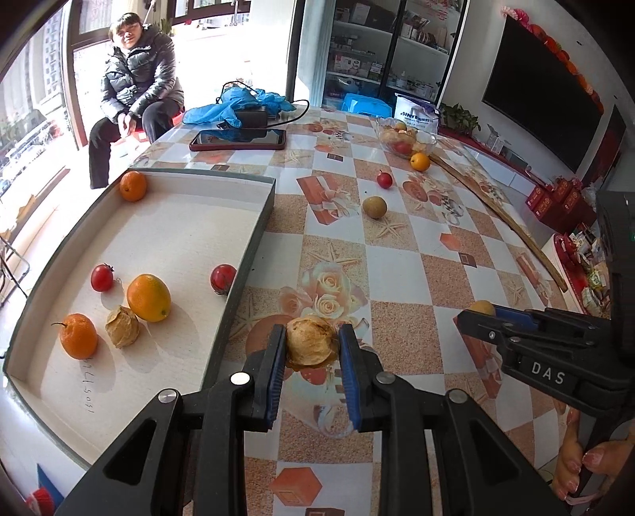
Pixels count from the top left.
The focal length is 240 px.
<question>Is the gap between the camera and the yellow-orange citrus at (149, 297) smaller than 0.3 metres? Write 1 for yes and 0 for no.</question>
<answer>1</answer>
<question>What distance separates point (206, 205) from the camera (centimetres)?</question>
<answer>24.6</answer>
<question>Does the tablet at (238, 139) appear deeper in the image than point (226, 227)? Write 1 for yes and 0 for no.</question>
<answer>1</answer>
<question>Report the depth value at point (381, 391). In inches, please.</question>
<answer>2.7</answer>
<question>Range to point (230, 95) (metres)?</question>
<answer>0.364</answer>
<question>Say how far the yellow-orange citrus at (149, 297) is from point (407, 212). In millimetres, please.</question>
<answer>294</answer>
